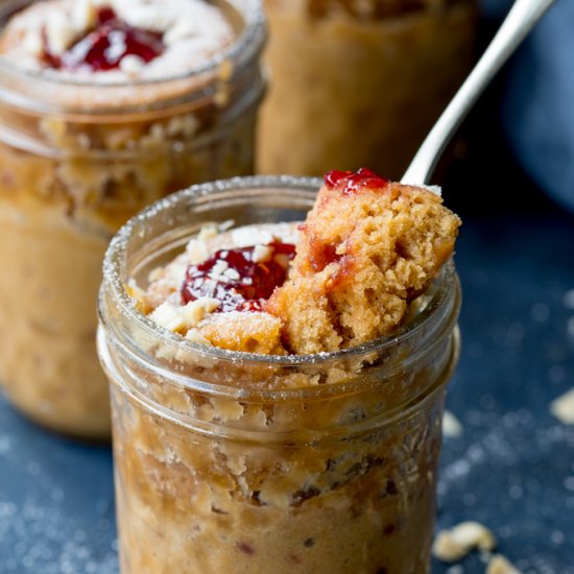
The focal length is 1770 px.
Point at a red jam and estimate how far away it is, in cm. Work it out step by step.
Location: (108, 46)
Edge pixels: (44, 60), (162, 34)
Apparent size = sqrt((162 - 44)^2 + (60 - 34)^2) = 121 px
True size: about 2.9 cm
Depth = focal length * true size / apparent size = 1770 * 2.9 / 121 = 42.4 cm
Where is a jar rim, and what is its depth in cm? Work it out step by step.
Location: (246, 357)
Edge pixels: (105, 254), (428, 319)
Apparent size = sqrt((428 - 105)^2 + (319 - 254)^2) = 329 px
True size: about 6.3 cm
Depth = focal length * true size / apparent size = 1770 * 6.3 / 329 = 33.9 cm
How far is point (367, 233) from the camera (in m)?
0.323
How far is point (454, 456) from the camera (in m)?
0.454
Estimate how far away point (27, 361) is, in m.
0.451
